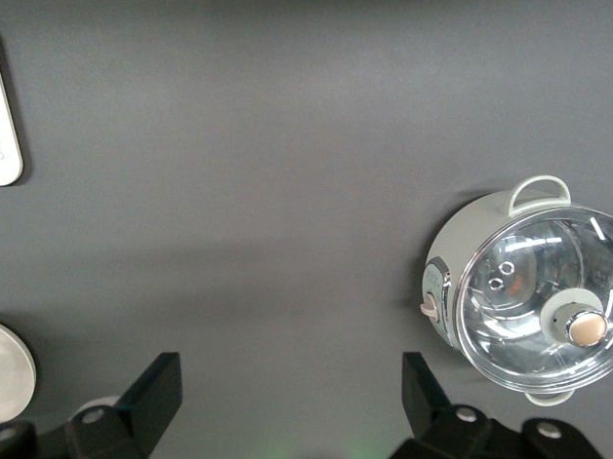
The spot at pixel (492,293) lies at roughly 0.498 m from the camera.
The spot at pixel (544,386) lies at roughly 0.466 m from the camera.
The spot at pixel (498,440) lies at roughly 0.098 m from the camera.
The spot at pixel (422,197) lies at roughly 0.556 m from the camera.
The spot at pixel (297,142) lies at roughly 0.537 m from the camera.
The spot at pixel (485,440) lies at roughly 0.094 m from the camera.
